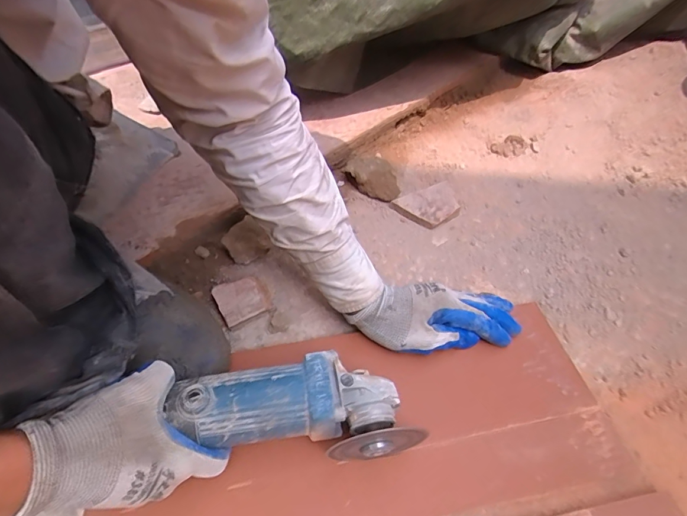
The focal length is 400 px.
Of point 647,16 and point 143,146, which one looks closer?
point 143,146

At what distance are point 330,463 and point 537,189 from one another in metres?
0.526

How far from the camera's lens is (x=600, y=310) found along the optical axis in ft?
1.658

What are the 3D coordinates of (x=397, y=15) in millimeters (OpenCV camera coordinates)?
(72, -327, 540)

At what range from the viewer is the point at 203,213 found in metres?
0.546

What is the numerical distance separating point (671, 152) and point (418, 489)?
77.5 centimetres

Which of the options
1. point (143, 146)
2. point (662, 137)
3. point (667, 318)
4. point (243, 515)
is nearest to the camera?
point (243, 515)

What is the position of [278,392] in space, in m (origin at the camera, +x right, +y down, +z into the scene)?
(-0.055, 0.114, 0.339)

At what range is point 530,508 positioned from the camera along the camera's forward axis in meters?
0.358

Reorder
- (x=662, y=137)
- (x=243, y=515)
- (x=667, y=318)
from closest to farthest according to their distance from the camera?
1. (x=243, y=515)
2. (x=667, y=318)
3. (x=662, y=137)

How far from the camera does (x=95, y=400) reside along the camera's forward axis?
0.945 feet

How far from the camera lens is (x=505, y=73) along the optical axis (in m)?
0.867

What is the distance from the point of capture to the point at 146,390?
30.7 cm

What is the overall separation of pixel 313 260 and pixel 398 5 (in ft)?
1.229

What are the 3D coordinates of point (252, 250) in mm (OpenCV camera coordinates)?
(-119, -10, 523)

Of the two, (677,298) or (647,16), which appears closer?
(677,298)

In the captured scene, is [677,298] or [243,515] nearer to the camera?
[243,515]

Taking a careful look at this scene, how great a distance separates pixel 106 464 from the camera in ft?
0.897

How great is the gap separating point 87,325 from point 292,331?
0.708 feet

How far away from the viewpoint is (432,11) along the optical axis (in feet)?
1.795

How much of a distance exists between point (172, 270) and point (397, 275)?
0.976 feet

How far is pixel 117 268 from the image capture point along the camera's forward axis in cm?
35.3

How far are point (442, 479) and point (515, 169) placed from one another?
510mm
